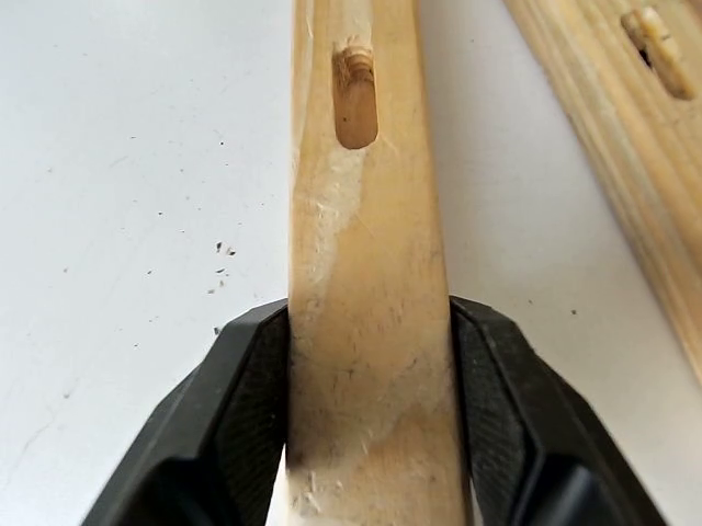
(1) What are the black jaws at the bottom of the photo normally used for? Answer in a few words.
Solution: Gripping and holding objects
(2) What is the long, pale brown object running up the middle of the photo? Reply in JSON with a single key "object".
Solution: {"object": "piece of wood with a slot"}
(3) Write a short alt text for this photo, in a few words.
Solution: Gripper holding a slotted wooden piece
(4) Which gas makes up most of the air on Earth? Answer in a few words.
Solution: Nitrogen
(5) What's the range from the camera to the spot at pixel (280, 378)?
Solution: About 7.7 cm
(6) Please estimate how far the slotted wooden leg seen at (364, 242) lies from the spot at pixel (494, 395).
Solution: About 4.5 cm
(7) Which one is more distant from the lens: the spot at pixel (259, 381) or the spot at pixel (648, 193)?
Solution: The spot at pixel (648, 193)
(8) Range to the slotted wooden leg seen at (364, 242)?
Solution: About 8.4 cm
